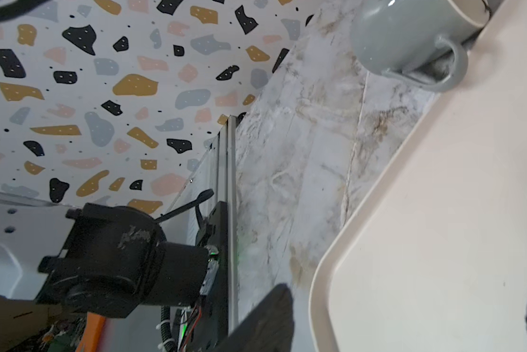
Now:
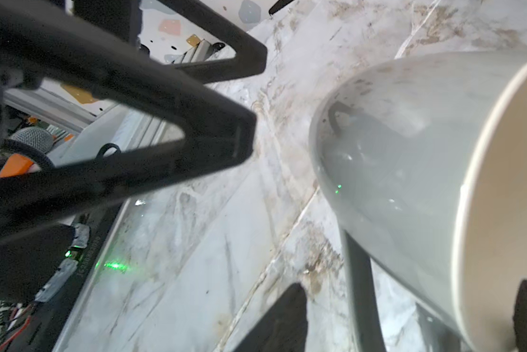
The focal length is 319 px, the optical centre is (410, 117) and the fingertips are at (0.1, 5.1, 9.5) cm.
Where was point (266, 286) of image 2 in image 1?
[357, 154]
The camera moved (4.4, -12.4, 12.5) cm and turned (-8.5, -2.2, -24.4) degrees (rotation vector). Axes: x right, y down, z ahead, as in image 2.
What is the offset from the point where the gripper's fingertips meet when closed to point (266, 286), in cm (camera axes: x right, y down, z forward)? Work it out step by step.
In image 1: (357, 154)
Lens distortion: small
With the camera's turn undone = (357, 154) rotated by (8.5, 2.2, 24.4) degrees = (369, 85)
Disparity in y = 85 - 286 = -201 px
Pixels from centre = 85 - 117 = -32 px
Depth = (focal length · move down - pixels from centre · move ahead) / disparity = (319 · (-12.4) - (-32) · 12.5) / (-201) = (-3955.6 - (-400)) / (-201) = -3555.6 / (-201) = 17.7 cm
Right of the camera ≈ -8.0 cm
Down from the camera ≈ 8.8 cm
From the fingertips = (right, down, depth) - fingertips = (-8.0, 8.8, 17.7) - (0.1, 5.1, 9.5) = (-8.1, 3.7, 8.2) cm
Between the fingers? no
